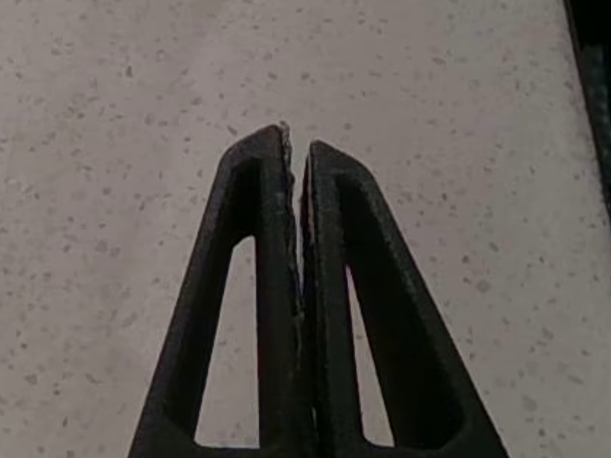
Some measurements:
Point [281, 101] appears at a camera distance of 14.8 inches.
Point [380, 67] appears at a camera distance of 15.2 inches.
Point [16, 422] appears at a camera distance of 11.9 inches.
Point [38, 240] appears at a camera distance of 13.3 inches.
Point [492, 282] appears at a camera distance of 13.3 inches.
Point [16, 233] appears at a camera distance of 13.3 inches.
